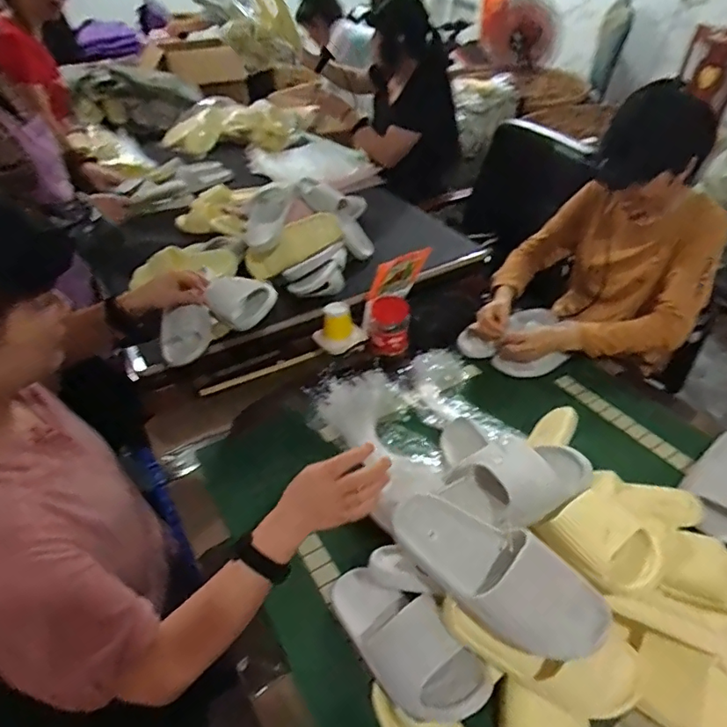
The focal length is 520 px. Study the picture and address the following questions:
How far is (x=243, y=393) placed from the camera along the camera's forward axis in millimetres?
1135

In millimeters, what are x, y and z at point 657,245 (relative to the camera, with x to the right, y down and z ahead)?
(624, -250, 1102)

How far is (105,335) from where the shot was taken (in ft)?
3.164

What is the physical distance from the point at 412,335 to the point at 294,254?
34.0 centimetres

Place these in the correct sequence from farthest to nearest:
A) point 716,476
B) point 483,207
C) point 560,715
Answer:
point 483,207, point 716,476, point 560,715

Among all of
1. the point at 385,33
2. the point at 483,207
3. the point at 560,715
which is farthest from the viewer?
the point at 483,207

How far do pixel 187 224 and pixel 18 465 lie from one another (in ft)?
3.470

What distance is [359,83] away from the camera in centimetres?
194.5

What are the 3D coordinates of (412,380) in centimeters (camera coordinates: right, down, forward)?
(10.1, 3.4, 107.2)

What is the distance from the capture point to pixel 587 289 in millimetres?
1277

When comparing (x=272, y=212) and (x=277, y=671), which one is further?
(x=272, y=212)

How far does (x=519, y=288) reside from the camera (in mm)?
1237

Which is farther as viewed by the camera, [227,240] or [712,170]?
[712,170]

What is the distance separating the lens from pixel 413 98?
175.1 centimetres

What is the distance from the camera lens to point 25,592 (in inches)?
20.81

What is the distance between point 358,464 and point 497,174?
1.510 m

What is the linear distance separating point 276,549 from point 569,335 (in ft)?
2.526

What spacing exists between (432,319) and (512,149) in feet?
2.905

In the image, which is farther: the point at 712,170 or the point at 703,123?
the point at 712,170

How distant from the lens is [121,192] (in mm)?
1193

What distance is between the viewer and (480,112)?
2638 millimetres

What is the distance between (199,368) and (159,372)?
7.6 cm

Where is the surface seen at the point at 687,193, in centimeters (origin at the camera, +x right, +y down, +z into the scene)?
(65.7, -34.4, 105.1)
